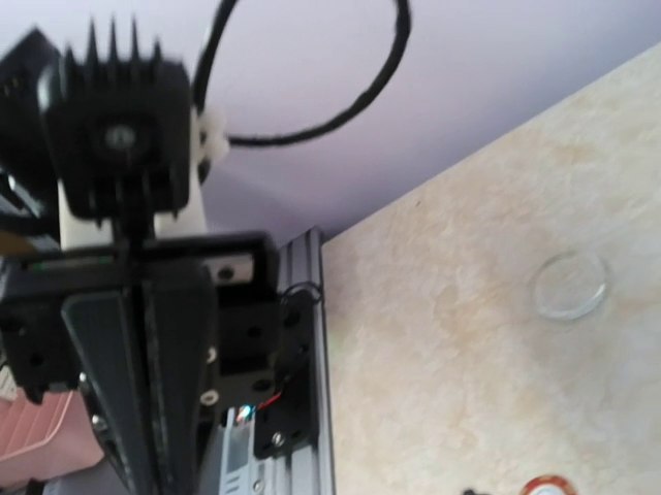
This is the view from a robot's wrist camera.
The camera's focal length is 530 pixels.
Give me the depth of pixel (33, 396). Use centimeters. 17.6
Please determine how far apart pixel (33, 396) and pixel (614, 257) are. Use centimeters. 39.8
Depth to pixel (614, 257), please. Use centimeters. 38.5
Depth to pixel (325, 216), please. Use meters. 0.690
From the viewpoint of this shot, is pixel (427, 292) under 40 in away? Yes.
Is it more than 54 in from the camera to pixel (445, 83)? No.
